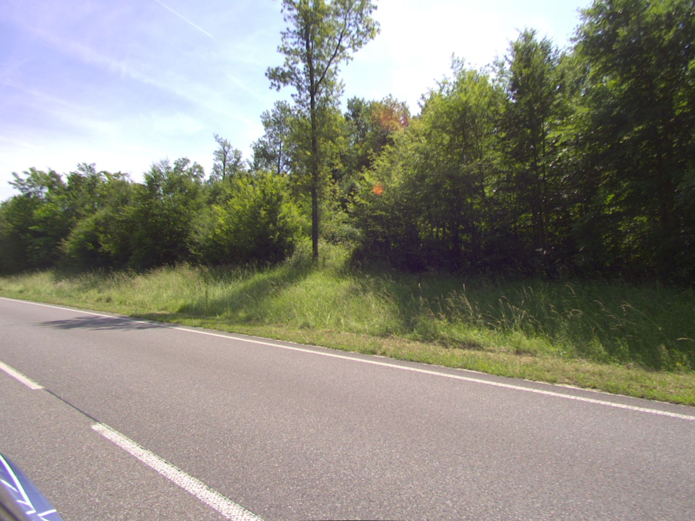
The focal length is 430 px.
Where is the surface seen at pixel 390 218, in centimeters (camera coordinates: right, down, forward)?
(173, -164, 1715)

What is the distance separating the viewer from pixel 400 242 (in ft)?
58.0

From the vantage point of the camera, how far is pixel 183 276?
75.4 feet

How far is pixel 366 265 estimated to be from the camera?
17.9 m

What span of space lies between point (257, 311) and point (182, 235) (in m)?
18.6

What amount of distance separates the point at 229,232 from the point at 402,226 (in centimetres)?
999

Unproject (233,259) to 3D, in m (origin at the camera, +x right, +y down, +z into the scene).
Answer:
(-6.22, -0.03, 23.77)

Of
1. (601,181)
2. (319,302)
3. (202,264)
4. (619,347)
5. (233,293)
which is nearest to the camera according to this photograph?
(619,347)

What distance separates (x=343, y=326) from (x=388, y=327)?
71.3 inches

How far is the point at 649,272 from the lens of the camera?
11100 mm

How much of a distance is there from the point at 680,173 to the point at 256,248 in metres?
17.2

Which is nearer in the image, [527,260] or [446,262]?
[527,260]

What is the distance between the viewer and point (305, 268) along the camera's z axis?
1995cm

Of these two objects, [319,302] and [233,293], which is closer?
[319,302]

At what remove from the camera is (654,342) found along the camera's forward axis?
7547 mm

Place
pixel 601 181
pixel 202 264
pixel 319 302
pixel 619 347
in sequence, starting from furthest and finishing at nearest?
pixel 202 264 > pixel 319 302 > pixel 601 181 > pixel 619 347

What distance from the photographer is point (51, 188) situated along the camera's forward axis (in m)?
50.5

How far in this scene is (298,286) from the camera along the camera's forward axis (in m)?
16.8

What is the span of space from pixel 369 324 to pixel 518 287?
4511mm

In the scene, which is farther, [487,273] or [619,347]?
[487,273]

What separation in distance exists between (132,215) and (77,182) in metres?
27.3

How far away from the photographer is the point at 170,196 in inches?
1099

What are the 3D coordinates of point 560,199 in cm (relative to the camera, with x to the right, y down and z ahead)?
(603, -168, 1210)
